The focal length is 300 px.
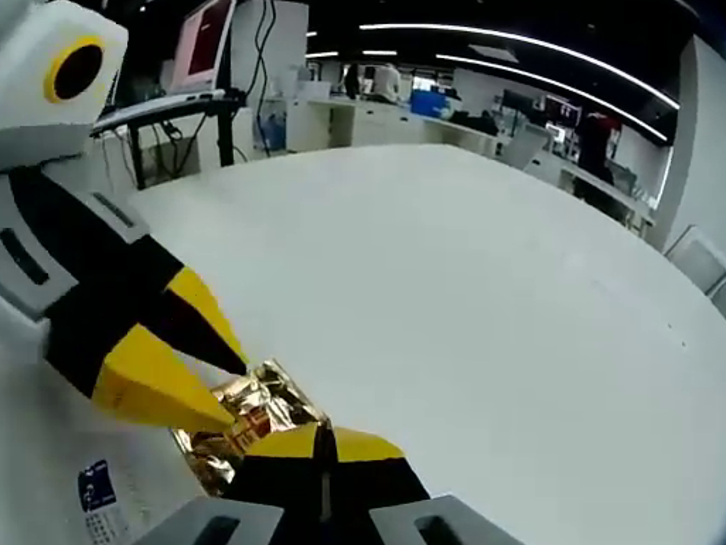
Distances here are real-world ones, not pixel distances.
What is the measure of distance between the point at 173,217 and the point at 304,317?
0.218 m

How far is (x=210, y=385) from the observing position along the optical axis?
0.127 meters

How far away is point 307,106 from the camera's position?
9.978 ft

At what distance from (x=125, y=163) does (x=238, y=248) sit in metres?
1.602

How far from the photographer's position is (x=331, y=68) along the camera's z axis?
452.5cm

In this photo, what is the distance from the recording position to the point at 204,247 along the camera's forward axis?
0.233 meters

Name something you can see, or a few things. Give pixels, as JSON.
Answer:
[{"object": "small blue printed label", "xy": [98, 484]}]

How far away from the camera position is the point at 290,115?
9.949 feet

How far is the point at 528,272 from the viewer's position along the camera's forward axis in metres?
0.267

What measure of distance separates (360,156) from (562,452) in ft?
1.860

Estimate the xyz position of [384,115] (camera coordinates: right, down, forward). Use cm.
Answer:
(22.2, -140.7, 242.7)

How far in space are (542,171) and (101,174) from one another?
2.668 m

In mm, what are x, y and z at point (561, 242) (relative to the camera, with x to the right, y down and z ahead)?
(282, -47, 357)

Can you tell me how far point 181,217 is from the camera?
28.0 cm

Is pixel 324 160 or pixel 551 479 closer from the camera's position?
pixel 551 479

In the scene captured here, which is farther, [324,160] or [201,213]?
[324,160]

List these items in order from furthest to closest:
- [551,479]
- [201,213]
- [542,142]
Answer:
1. [542,142]
2. [201,213]
3. [551,479]

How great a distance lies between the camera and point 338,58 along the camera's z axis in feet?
14.631
